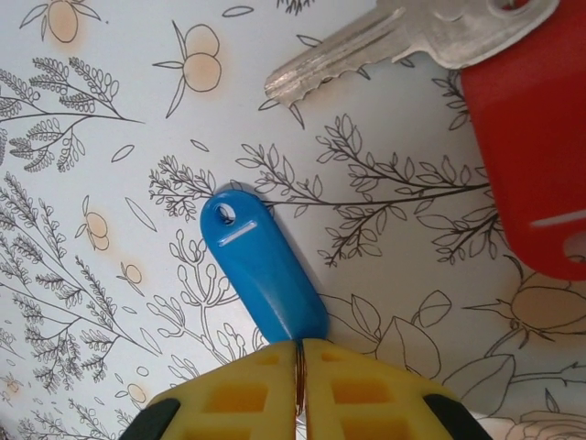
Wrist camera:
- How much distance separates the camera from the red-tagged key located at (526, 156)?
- 60 millimeters
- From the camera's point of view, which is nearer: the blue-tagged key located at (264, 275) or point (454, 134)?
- Point (454, 134)
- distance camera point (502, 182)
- 63 millimeters
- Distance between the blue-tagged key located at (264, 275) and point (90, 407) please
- 127 millimeters
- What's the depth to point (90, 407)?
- 157 millimeters
